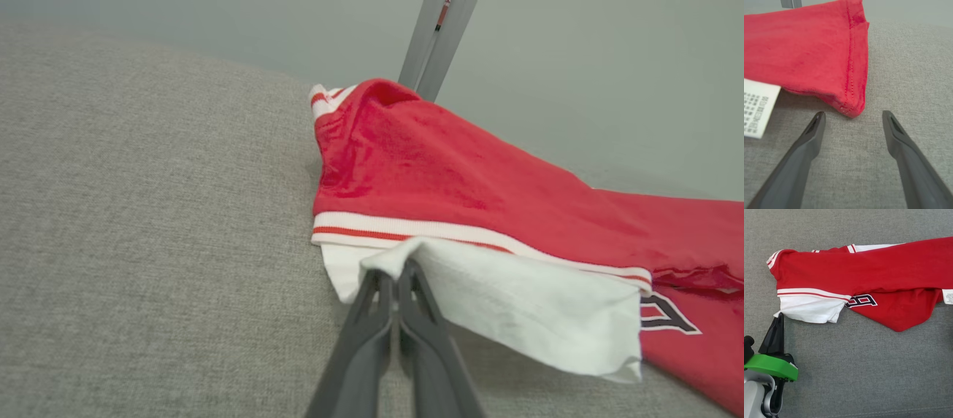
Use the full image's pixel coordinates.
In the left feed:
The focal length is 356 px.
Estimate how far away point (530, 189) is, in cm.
21.9
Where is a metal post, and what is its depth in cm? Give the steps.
Location: (435, 43)
Edges: (412, 33), (456, 52)
Size in pixels = sqrt((456 - 412)^2 + (52 - 33)^2) = 48 px
Physical size ≈ 7.8 cm
Depth = focal length * physical size / size in pixels = 356 * 7.8 / 48 = 57.8 cm
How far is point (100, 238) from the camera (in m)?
0.142
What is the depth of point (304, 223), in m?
0.179
